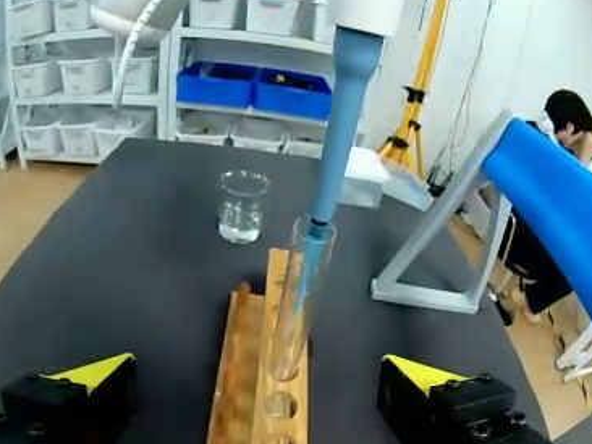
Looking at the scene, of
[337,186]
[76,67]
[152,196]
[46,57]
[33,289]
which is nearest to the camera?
[337,186]

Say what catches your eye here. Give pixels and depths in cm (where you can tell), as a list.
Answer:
- wooden rack (254,410)
- test tube (298,291): 16.4 cm

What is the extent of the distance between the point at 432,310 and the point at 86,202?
1.790 ft

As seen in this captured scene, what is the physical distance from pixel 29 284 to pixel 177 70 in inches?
65.21

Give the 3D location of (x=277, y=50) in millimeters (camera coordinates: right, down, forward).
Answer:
(-103, -1164, 2111)

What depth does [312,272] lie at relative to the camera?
157mm

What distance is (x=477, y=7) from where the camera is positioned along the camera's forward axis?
6.065 ft

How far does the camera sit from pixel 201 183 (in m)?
0.590

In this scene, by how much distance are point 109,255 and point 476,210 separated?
8.060ft

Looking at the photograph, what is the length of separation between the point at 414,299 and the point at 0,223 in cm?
206.7

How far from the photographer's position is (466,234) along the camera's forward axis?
7.375 feet

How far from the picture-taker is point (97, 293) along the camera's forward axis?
0.340 m

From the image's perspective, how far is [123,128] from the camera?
6.011ft

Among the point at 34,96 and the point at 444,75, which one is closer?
the point at 34,96

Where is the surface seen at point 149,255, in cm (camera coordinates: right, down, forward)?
(-18.8, 4.3, 41.0)

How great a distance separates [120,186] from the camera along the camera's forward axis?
1.746 ft

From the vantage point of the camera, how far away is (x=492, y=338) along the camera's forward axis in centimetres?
39.6
